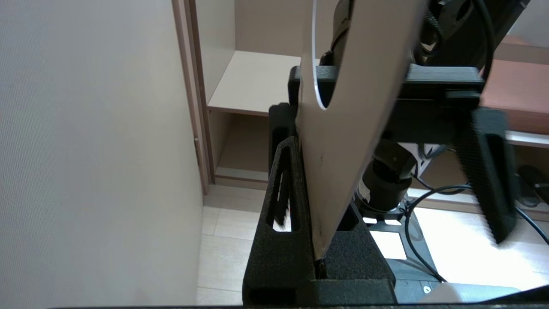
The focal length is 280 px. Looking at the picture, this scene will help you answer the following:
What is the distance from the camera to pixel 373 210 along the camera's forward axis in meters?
0.442

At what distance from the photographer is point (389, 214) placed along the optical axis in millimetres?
447

